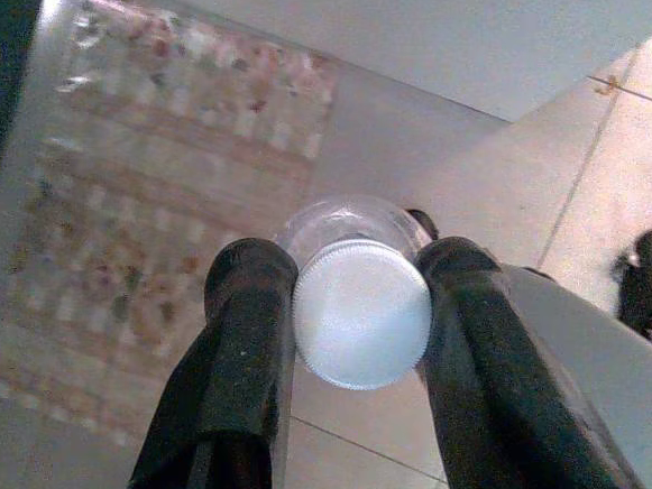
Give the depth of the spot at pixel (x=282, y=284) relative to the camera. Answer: about 0.084 meters
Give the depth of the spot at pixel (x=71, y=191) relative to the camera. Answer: about 0.675 meters
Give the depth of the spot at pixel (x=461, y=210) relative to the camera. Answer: about 0.617 meters
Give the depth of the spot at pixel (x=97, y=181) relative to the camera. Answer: about 0.669 meters
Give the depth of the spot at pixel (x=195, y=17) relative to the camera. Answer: about 0.624 meters
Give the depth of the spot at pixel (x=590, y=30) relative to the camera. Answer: about 0.326 meters
